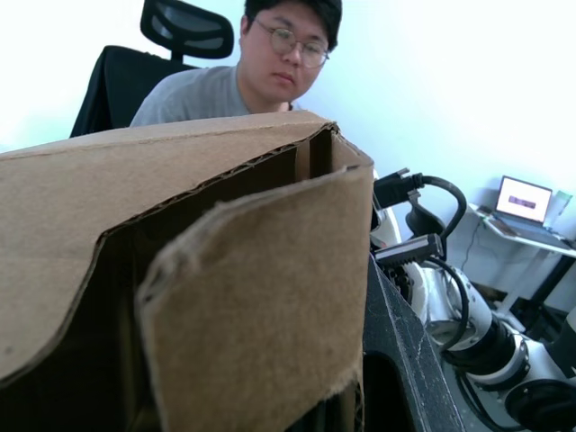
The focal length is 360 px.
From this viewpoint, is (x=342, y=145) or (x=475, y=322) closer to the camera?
(x=342, y=145)

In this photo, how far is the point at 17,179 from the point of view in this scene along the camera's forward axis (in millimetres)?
65

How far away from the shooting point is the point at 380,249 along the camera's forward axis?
221 mm

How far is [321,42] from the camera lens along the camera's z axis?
0.704 metres

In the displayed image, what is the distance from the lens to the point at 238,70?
0.778 meters

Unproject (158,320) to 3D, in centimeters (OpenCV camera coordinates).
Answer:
(-1.7, 1.4, 4.8)

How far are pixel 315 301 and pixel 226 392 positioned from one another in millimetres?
20

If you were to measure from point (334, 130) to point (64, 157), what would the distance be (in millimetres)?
52

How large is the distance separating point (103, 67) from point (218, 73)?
39.4 cm

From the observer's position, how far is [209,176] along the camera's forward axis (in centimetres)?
6.0

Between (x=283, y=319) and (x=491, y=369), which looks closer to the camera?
(x=283, y=319)

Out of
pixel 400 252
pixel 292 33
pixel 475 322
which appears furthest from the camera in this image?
pixel 292 33

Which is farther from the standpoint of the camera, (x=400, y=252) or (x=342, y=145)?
(x=400, y=252)

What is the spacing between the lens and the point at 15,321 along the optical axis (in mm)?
51

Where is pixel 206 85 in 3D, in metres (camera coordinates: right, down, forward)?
(-0.184, -0.300, 0.803)

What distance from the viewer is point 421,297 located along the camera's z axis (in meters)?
0.235

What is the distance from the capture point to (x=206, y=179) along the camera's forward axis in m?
0.060

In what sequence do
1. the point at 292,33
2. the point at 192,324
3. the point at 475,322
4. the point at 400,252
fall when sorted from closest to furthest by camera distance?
1. the point at 192,324
2. the point at 400,252
3. the point at 475,322
4. the point at 292,33

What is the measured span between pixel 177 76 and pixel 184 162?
853mm

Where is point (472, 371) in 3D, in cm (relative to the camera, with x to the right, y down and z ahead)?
(17.4, 14.5, 33.0)

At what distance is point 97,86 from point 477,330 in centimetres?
105.8

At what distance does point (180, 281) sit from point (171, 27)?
1207mm

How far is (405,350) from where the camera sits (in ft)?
0.211
